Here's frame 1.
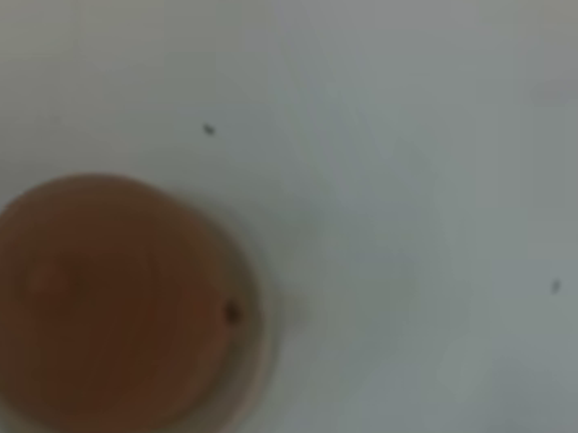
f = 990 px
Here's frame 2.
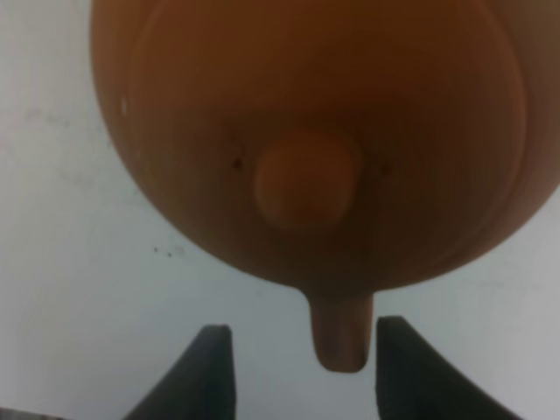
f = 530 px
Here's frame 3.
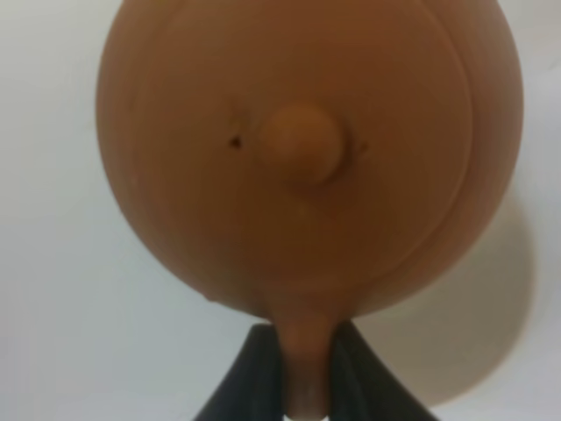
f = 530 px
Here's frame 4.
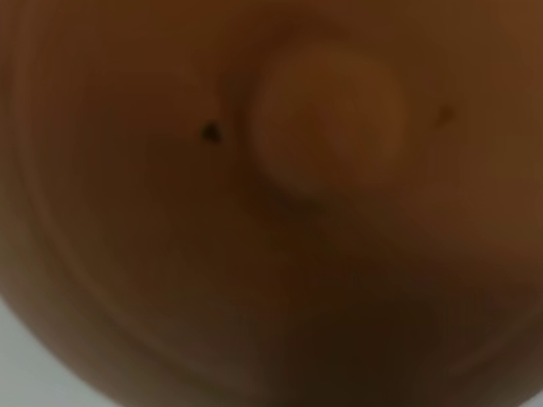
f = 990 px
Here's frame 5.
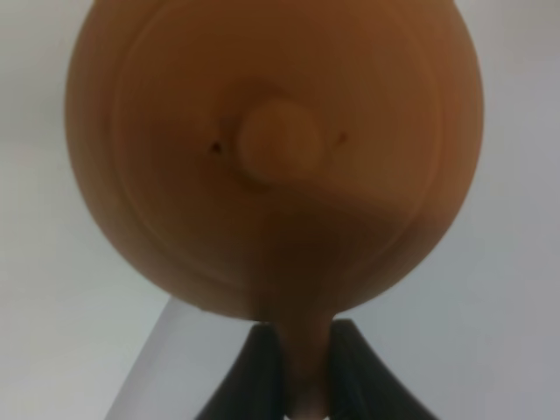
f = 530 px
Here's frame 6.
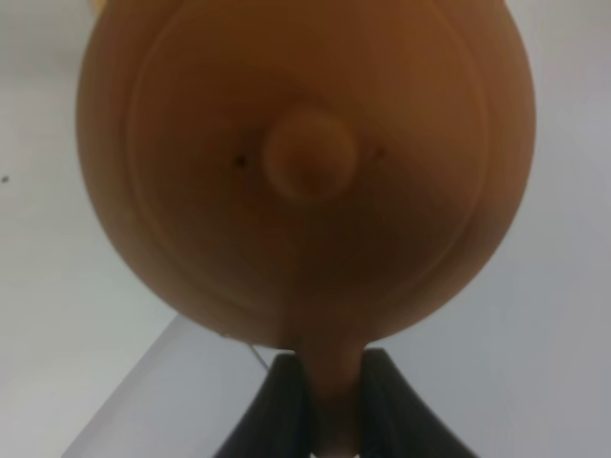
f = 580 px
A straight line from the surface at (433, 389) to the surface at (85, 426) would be 31.2 centimeters long.
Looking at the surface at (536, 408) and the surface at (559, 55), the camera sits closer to the surface at (559, 55).
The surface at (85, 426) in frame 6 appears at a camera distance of 53.1 centimeters.
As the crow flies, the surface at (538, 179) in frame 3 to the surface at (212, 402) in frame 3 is 17.6 centimeters.
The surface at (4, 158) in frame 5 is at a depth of 20.2 centimeters.
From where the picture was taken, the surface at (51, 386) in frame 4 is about 29.0 centimeters away.
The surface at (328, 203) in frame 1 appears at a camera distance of 37.2 centimeters.
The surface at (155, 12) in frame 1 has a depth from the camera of 41.2 centimeters.
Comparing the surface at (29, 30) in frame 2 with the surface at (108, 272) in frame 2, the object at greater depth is the surface at (108, 272) in frame 2.
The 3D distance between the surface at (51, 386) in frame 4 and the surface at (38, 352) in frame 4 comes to 1.8 centimeters.
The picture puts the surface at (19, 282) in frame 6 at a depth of 27.3 centimeters.
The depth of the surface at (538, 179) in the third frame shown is 21.3 centimeters.
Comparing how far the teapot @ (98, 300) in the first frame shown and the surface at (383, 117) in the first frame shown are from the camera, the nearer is the teapot @ (98, 300) in the first frame shown.
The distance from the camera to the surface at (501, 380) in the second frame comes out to 19.0 centimeters.
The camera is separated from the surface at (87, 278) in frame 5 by 29.6 centimeters.
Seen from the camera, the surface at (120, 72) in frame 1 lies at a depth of 40.4 centimeters.
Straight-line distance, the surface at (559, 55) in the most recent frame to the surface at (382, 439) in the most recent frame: 33.6 centimeters.
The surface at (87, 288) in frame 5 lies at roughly 30.3 centimeters from the camera.
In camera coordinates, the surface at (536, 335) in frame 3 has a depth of 22.1 centimeters.
